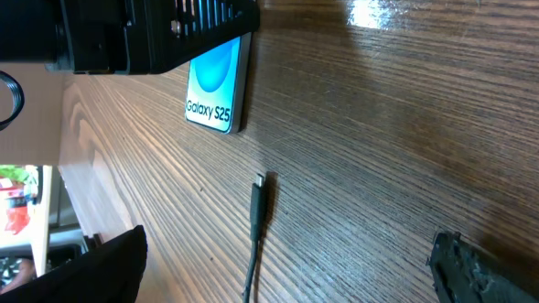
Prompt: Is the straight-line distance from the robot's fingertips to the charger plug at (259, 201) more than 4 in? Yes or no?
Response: No.

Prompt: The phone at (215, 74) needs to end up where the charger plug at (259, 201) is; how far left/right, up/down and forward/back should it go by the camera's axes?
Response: Right: 1.3 in, then down: 3.1 in, then back: 1.1 in.

